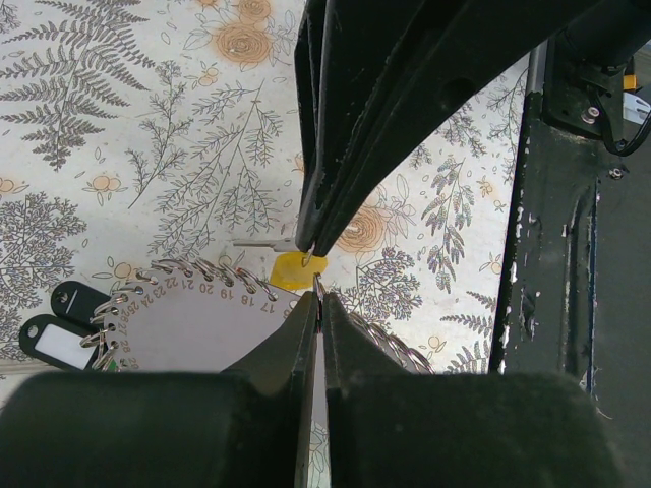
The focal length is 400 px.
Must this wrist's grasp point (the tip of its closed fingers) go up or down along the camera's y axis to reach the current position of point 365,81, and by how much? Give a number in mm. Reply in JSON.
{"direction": "up", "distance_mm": 59}

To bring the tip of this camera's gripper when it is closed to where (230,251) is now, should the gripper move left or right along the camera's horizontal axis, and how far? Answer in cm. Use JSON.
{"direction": "left", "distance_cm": 5.7}

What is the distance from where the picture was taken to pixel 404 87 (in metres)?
0.10

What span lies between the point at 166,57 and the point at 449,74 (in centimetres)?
26.5

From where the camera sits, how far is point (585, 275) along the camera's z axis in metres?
0.28

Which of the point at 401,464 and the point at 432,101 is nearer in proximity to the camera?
the point at 401,464

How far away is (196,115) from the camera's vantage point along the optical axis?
275 mm

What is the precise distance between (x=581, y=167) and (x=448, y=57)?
29.3 centimetres

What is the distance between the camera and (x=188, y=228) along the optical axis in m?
0.25

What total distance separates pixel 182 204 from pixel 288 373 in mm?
201

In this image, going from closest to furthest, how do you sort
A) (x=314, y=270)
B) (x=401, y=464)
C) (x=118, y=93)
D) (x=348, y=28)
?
(x=401, y=464) → (x=348, y=28) → (x=314, y=270) → (x=118, y=93)

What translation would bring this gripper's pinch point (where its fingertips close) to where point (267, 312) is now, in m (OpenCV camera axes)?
(-0.021, 0.008, 0.014)

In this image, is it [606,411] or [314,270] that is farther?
[606,411]

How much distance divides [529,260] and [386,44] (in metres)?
0.24

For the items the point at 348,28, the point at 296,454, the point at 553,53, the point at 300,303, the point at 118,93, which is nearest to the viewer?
the point at 296,454

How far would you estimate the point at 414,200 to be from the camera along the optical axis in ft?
0.92

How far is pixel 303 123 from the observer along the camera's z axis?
148 mm

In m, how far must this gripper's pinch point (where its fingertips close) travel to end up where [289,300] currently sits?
0.01

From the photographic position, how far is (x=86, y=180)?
0.24 metres

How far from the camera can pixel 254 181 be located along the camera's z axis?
10.43 inches

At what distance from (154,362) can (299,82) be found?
0.14m

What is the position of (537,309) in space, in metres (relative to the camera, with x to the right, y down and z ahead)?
(0.142, 0.041, 0.267)

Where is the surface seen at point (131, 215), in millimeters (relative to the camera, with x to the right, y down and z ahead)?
(-121, -21, 242)

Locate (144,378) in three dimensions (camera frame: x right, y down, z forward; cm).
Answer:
(-1.6, 1.1, 3.3)

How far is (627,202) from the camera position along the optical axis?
1.016ft

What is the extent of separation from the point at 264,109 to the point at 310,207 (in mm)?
182

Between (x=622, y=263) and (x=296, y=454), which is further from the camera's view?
(x=622, y=263)
